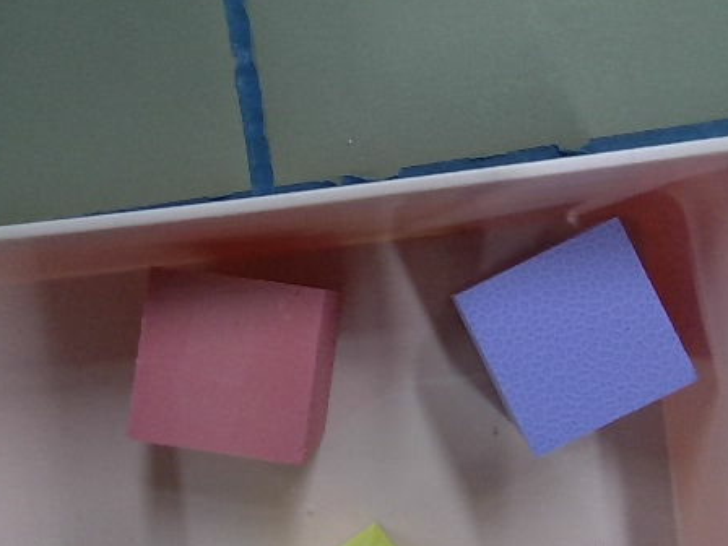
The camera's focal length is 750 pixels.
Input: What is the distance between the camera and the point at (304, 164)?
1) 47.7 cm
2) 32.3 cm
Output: 2
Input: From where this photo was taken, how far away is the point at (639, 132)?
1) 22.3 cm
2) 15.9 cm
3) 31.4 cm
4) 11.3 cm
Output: 3
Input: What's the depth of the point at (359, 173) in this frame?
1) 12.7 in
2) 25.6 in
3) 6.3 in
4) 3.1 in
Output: 1
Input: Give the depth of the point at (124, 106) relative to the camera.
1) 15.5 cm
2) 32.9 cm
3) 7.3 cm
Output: 2
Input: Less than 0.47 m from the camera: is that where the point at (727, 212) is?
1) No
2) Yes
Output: 2
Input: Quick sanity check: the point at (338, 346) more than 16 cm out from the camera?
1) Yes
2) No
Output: 1
